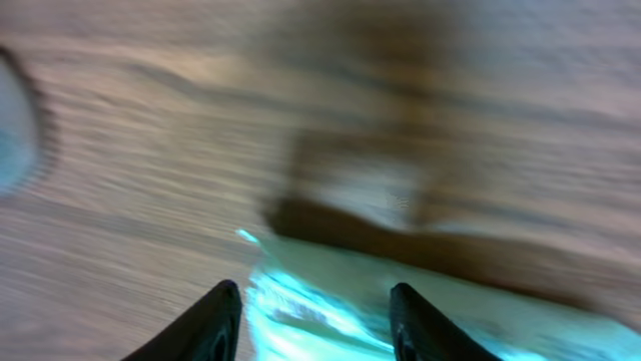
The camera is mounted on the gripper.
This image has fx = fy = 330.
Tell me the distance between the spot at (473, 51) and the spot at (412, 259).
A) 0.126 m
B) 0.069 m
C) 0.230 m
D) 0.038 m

B

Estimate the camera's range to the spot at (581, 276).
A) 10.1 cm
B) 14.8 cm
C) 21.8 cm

A

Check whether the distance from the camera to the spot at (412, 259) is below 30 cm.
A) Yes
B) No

A

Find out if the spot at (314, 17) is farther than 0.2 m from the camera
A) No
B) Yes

A

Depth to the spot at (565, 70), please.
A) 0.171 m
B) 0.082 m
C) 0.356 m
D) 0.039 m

B

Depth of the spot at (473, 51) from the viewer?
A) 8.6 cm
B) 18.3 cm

A

